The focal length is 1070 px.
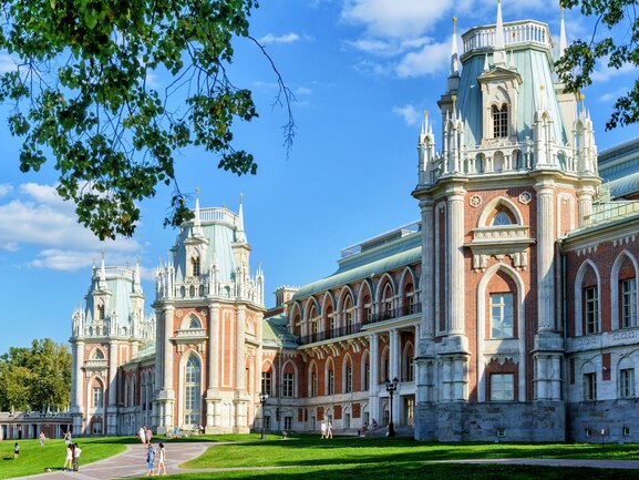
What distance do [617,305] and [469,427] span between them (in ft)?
28.5

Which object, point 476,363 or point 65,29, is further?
point 476,363

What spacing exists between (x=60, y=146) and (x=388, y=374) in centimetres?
6345

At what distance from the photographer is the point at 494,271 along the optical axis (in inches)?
1970

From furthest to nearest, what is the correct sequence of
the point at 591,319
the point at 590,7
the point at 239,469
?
the point at 591,319 > the point at 239,469 > the point at 590,7

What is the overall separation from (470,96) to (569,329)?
1255 centimetres

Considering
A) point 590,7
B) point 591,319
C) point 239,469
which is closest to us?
point 590,7

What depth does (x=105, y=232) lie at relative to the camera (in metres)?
18.5

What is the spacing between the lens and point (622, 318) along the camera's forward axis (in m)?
45.6

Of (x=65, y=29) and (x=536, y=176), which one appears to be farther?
(x=536, y=176)

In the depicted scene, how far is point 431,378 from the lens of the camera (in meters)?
51.9

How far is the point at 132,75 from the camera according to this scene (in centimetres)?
1616

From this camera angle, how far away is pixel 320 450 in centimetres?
4594

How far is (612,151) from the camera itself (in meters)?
66.0

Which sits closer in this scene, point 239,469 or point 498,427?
point 239,469

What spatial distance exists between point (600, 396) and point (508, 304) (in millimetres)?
6185

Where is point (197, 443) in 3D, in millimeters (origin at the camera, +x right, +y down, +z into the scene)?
(-7431, 12431, 65379)

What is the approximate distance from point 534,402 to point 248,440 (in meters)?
24.9

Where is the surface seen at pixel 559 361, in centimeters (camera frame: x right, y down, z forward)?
(1079, 547, 4812)

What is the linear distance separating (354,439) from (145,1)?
4569 cm

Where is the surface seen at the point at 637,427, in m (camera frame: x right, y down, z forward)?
(12.98, 7.64, 43.74)

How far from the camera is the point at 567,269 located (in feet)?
161

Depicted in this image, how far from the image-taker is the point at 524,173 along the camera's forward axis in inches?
1963
